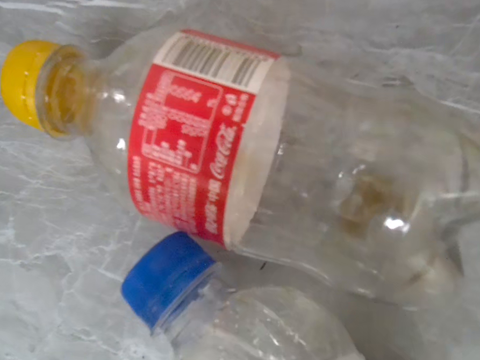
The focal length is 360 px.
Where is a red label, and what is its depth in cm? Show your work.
Pixel: (193, 113)
Edge pixels: (133, 117), (238, 146)
Size in the image = sqrt((238 - 133)^2 + (146 - 117)^2) = 109 px
True size ≈ 3.0 cm
Depth = focal length * true size / size in the image = 360 * 3.0 / 109 = 9.9 cm
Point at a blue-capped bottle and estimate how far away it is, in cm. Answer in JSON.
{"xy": [182, 296], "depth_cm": 11.4}
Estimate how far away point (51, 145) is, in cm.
16.8
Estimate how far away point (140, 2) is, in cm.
16.7
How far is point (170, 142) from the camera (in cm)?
9.8
